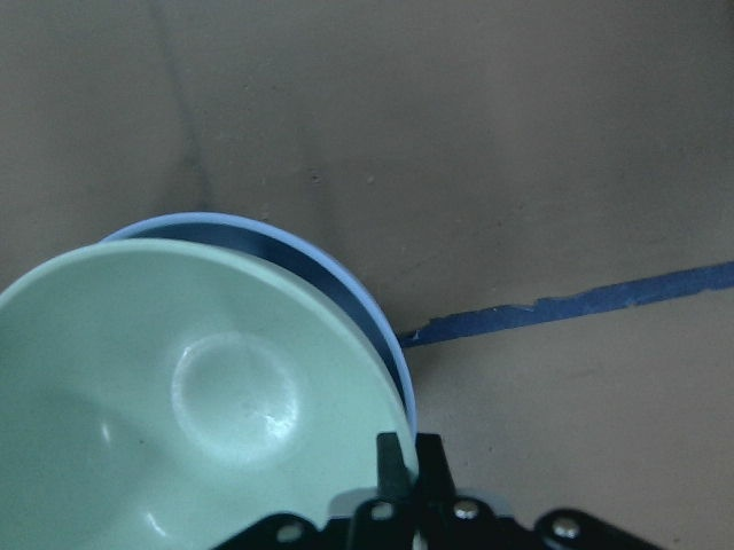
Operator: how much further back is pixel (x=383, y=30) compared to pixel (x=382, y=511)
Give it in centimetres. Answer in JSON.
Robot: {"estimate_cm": 9}
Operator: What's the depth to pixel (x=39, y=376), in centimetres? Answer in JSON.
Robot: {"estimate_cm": 17}
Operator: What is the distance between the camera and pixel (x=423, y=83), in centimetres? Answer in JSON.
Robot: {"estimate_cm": 20}
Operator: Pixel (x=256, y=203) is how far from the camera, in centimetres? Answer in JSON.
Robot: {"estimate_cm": 22}
